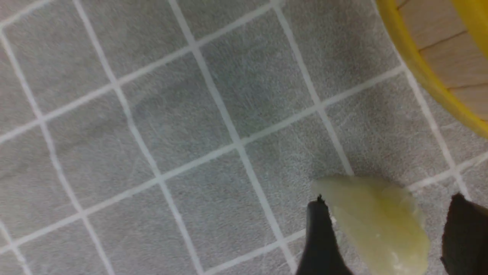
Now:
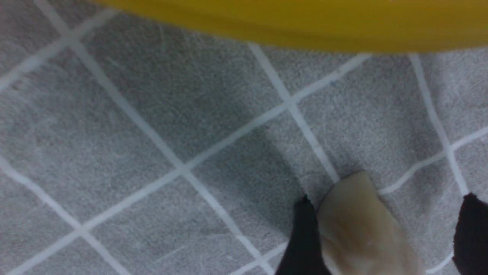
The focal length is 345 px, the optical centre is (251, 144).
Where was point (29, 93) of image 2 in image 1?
[420, 198]
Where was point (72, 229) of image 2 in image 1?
out of view
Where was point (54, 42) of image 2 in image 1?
[450, 172]
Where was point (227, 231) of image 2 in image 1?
out of view
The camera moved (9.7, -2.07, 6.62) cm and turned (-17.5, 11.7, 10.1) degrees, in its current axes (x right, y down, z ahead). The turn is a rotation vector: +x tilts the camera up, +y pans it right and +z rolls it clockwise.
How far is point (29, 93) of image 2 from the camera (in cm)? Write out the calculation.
In image 1: (420, 198)
Lens distortion: small
Without the rotation = (420, 198) rotated by (17.5, -11.7, -10.1) degrees = (338, 69)
Disparity in x = 338 − 29 = 309 px
Pixels from centre = 338 − 251 = 87 px
Depth = (focal length × move right − pixels from centre × move ahead) ÷ disparity = (345 × 9.7 − 87 × 6.62) ÷ 309 = (3346.5 − 575.94) ÷ 309 = 2770.56 ÷ 309 = 9.0 cm
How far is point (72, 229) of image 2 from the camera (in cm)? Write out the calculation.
In image 1: out of view, so can't triangulate
Depth ≈ 10.7 cm
